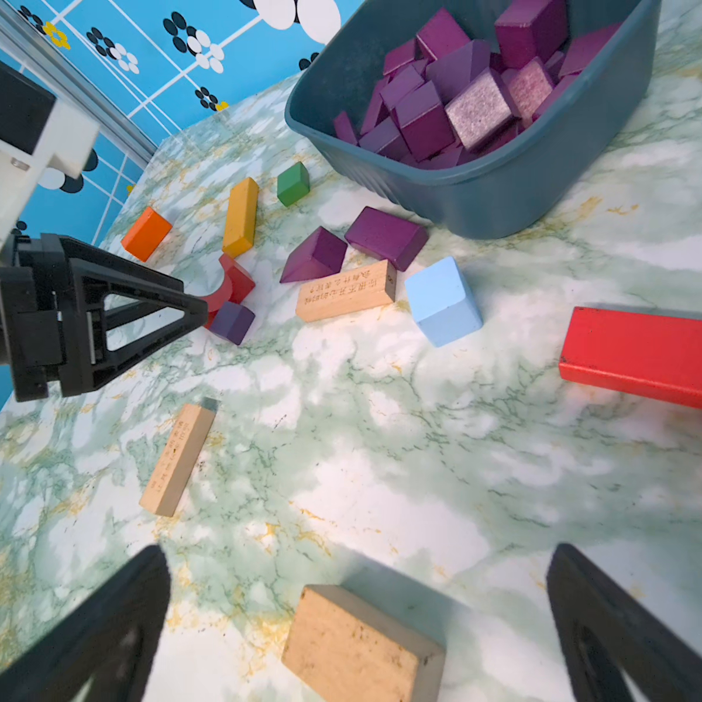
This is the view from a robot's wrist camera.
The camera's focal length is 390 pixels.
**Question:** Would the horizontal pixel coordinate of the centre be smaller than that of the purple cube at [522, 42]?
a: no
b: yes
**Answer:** b

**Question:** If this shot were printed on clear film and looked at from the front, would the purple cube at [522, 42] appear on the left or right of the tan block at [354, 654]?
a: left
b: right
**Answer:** b

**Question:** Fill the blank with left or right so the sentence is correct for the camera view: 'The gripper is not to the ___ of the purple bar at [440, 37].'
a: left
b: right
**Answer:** b

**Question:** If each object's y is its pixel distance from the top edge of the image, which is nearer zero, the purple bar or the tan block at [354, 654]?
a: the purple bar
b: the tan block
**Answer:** a

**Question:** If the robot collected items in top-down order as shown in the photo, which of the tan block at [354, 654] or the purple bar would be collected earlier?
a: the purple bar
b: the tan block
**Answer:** a

